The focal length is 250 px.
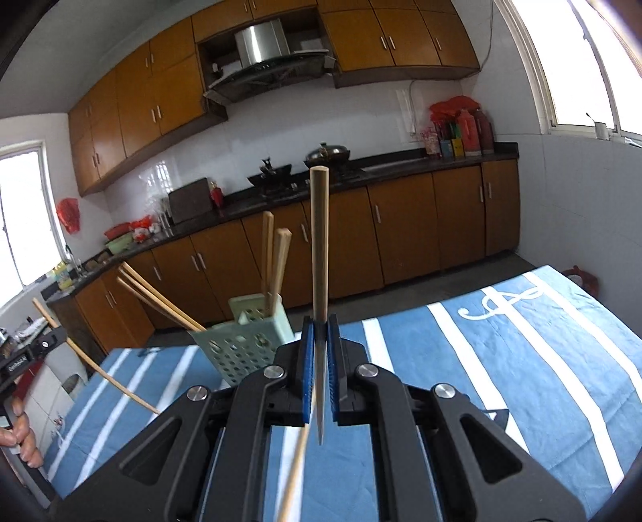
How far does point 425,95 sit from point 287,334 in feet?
6.988

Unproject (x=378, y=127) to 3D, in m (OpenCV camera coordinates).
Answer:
(0.450, -1.038, 1.706)

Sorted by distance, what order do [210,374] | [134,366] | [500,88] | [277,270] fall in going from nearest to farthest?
[277,270] → [210,374] → [134,366] → [500,88]

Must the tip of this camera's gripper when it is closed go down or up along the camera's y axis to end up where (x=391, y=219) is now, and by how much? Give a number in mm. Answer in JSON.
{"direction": "up", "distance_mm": 281}

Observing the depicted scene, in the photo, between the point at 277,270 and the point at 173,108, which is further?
the point at 173,108

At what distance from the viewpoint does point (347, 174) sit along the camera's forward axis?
1590 mm

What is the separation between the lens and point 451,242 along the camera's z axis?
146.9 centimetres

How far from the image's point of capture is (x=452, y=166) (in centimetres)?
127.8

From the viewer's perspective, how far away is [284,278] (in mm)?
1556

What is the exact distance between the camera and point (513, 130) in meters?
1.153

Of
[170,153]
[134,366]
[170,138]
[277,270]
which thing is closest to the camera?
[277,270]

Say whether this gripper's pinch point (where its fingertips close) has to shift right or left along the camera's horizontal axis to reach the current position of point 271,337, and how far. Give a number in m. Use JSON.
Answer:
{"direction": "left", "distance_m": 0.063}

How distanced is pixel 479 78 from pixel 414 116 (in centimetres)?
69.0

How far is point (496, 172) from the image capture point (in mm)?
1266

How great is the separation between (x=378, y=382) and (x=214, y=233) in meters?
1.530

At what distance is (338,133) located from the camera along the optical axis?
172.9 centimetres

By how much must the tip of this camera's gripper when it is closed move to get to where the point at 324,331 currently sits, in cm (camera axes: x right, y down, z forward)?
(0.1, -0.2, -1.0)

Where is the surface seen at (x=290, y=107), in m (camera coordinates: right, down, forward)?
(-0.237, -1.188, 1.646)

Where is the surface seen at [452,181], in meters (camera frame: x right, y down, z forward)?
(0.802, -0.484, 1.313)

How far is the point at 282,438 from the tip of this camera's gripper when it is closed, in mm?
245

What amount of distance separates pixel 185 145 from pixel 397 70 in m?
1.780

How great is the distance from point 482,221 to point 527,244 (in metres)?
0.476

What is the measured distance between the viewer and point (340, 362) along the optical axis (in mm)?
86

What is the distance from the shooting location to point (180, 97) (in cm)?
124.7

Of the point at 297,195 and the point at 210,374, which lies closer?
the point at 210,374

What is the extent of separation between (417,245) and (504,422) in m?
1.380
